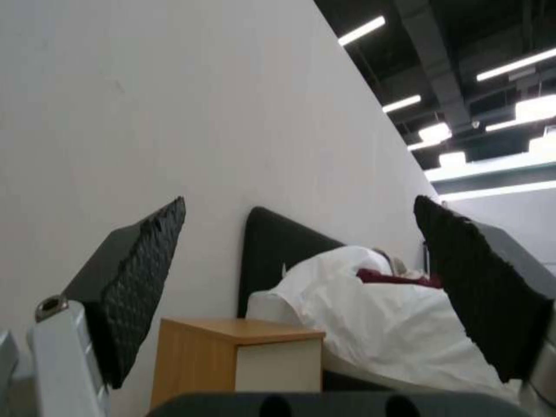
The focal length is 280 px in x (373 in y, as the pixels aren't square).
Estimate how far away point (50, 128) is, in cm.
81.0
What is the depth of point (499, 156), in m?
5.46
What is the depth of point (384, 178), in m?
2.73
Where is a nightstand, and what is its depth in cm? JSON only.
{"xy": [234, 354], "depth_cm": 62.8}
